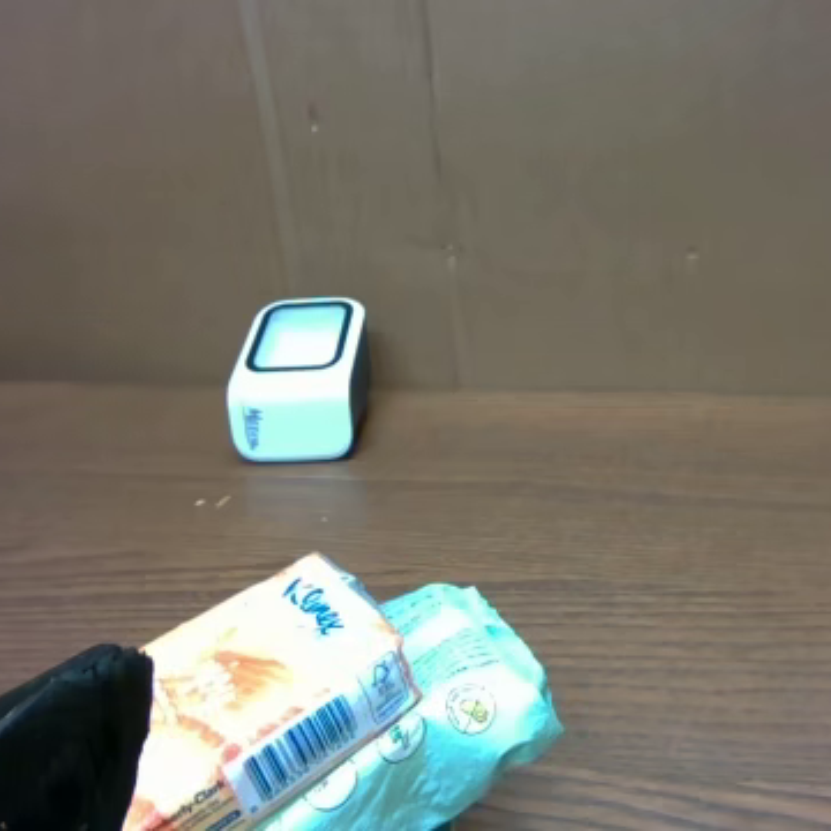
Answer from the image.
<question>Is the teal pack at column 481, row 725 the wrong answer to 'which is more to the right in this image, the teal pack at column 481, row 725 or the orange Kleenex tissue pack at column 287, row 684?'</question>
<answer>No.</answer>
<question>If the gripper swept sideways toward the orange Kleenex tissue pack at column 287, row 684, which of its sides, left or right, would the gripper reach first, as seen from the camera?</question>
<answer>Right.</answer>
